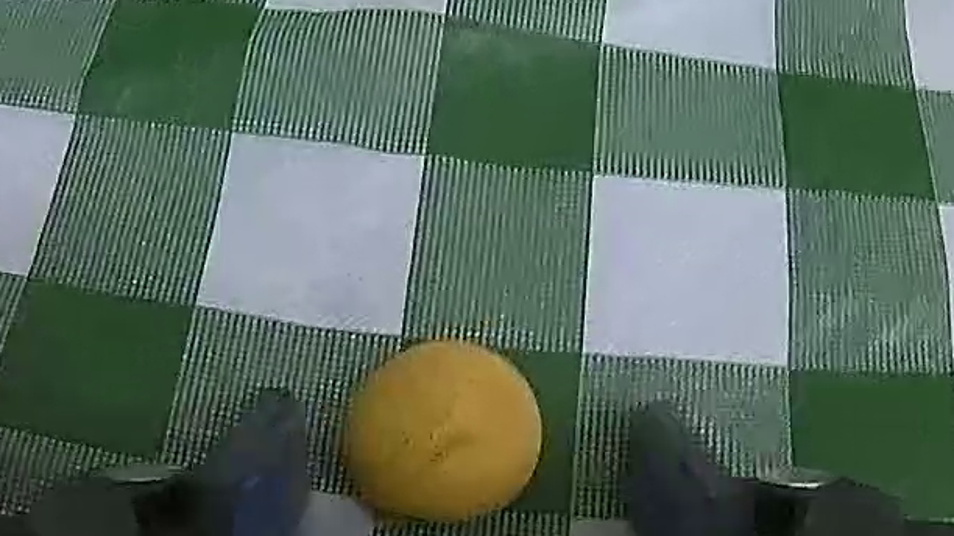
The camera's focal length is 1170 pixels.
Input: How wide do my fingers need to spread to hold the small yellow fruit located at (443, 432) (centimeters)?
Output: I'd estimate 3 centimeters.
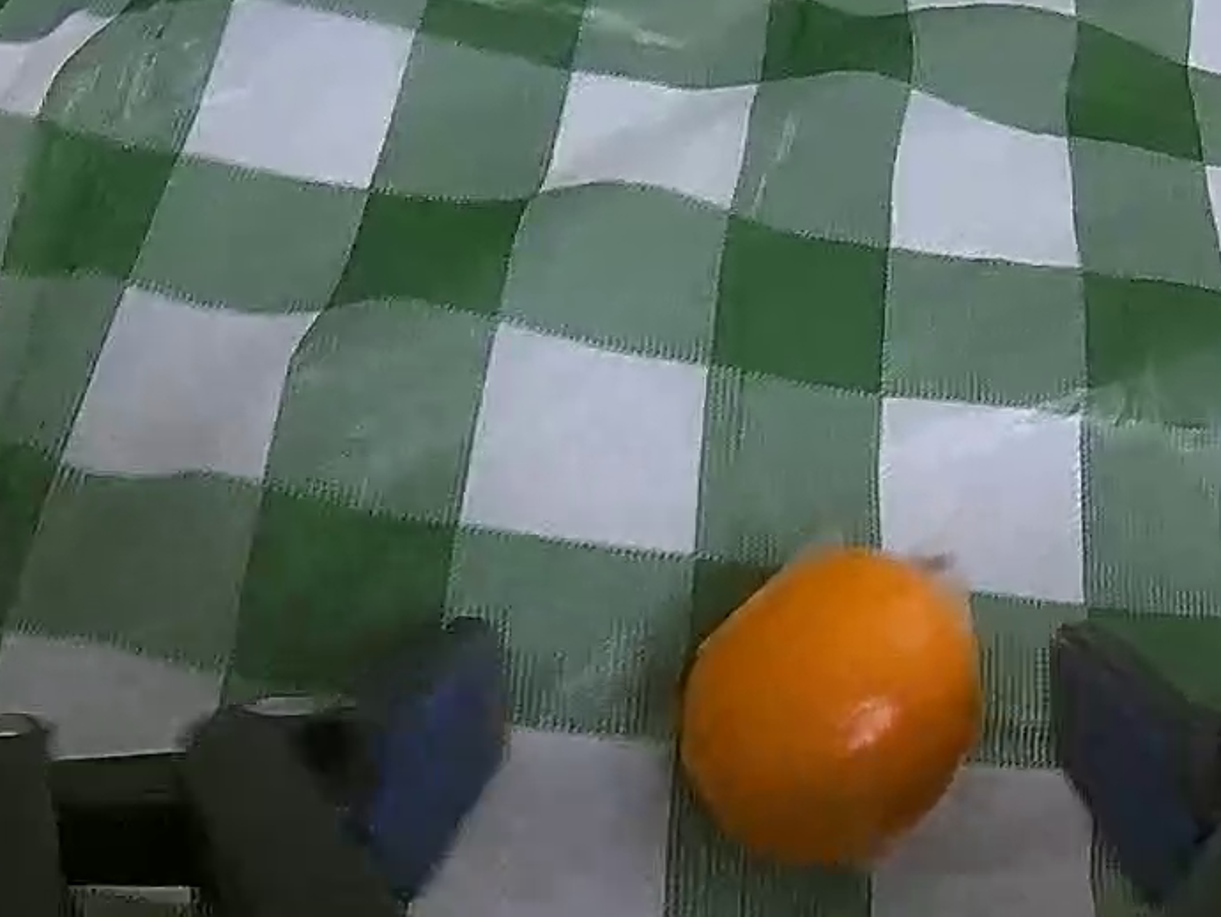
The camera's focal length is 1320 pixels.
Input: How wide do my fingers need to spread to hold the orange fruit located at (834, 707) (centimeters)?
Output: I'd estimate 4 centimeters.
